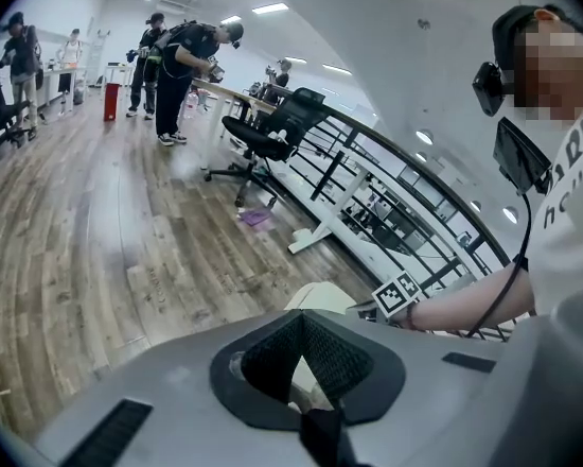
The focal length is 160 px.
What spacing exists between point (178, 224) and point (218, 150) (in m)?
1.467

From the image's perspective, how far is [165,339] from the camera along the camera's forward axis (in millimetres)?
485

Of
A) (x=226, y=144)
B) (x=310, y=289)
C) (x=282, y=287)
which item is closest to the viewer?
(x=310, y=289)

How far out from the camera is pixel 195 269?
0.760 meters

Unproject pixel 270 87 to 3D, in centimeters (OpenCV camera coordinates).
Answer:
(-29.4, -194.0, 169.2)

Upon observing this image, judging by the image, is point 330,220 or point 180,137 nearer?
point 330,220

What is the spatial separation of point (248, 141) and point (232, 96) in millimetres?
490

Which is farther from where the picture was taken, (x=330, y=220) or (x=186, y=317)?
(x=330, y=220)

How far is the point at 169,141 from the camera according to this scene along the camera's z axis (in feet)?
4.658

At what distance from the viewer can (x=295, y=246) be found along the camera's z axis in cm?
113.2

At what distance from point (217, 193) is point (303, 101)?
122.4 centimetres

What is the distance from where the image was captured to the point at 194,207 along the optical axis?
1038 millimetres

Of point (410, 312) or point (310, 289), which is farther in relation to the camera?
point (310, 289)

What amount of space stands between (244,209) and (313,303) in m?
1.011

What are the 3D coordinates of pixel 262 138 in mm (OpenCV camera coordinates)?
(-206, -657, 1009)

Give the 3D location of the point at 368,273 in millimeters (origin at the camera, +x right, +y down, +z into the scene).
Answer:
(723, 378, 1397)

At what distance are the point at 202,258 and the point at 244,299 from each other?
1.053ft

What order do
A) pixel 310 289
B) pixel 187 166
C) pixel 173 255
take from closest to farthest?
pixel 310 289, pixel 173 255, pixel 187 166

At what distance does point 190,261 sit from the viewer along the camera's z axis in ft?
2.532

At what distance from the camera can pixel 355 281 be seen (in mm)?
1277

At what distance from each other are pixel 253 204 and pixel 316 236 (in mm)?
614

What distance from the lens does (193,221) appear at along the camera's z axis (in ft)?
3.134

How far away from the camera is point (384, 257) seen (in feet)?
5.277
